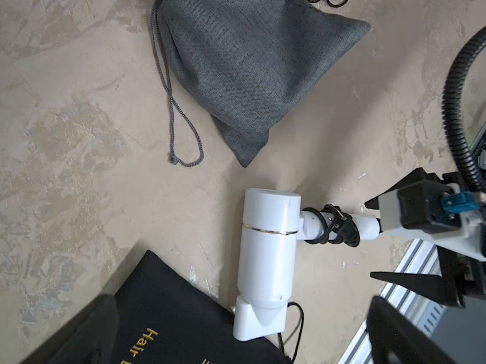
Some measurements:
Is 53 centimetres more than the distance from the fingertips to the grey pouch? yes
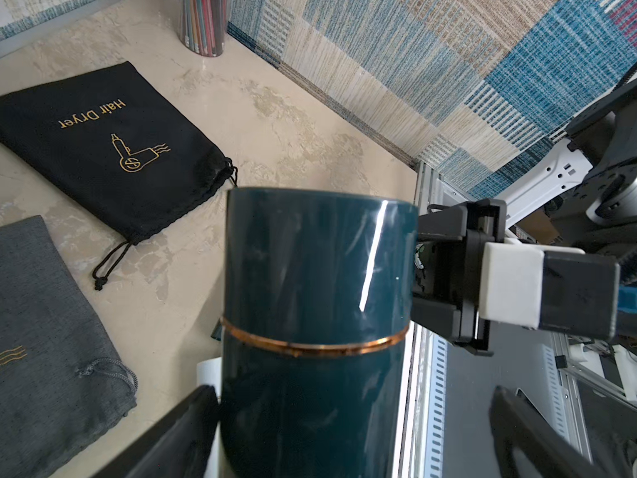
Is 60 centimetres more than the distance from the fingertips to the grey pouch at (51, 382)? yes
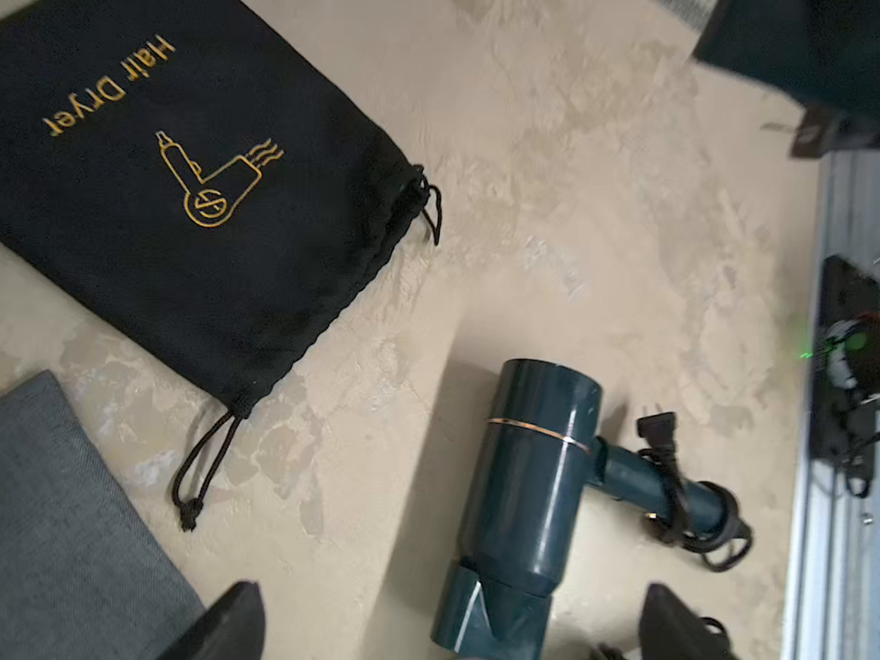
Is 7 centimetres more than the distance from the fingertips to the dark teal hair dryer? no
